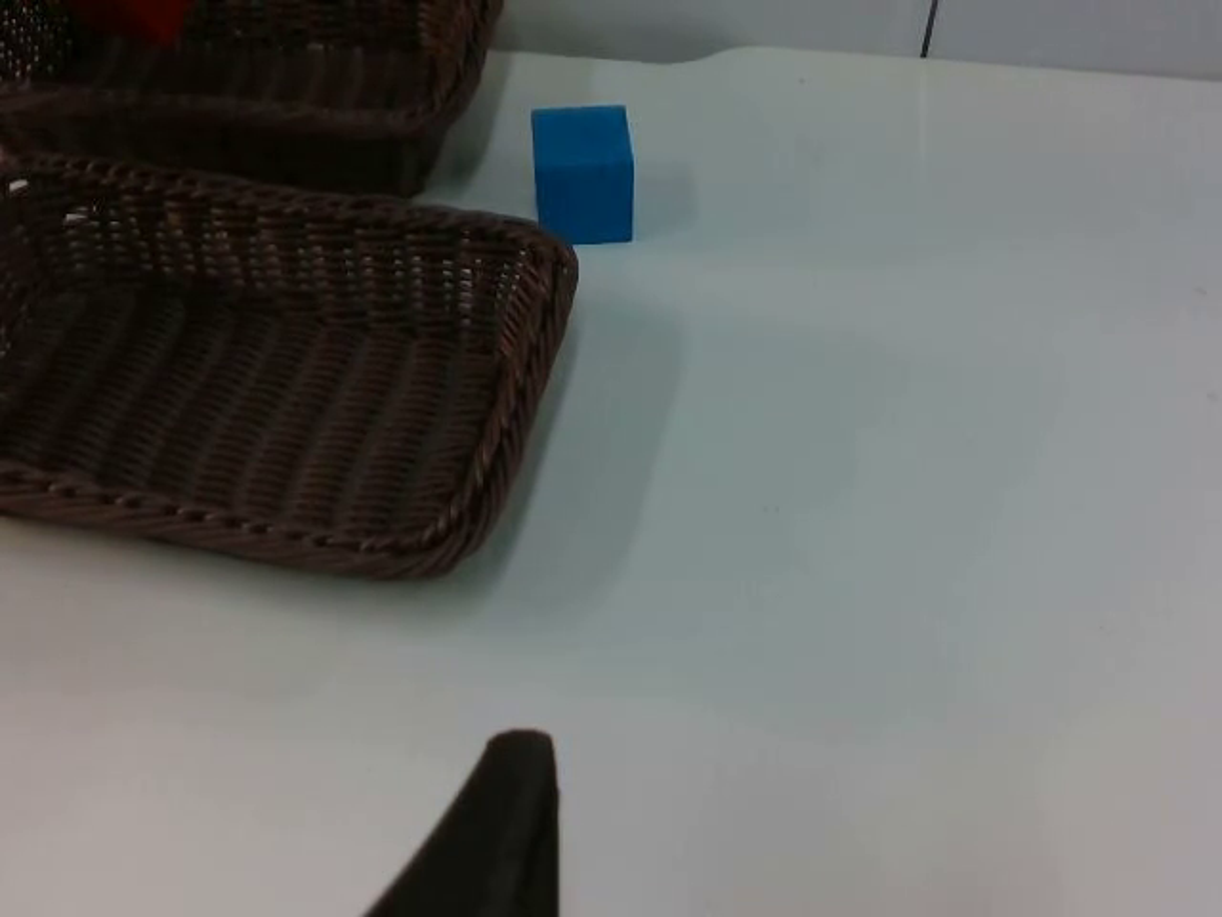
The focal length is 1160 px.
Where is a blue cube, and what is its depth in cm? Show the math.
Pixel: (583, 144)
Edges: (581, 107), (587, 243)
Size in the image = sqrt((587 - 581)^2 + (243 - 107)^2) = 136 px
Actual size ≈ 6.7 cm
Depth = focal length * actual size / size in the image = 1160 * 6.7 / 136 = 57.1 cm
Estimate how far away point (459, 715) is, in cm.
42.8
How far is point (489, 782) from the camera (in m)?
0.102
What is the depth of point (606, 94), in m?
0.695
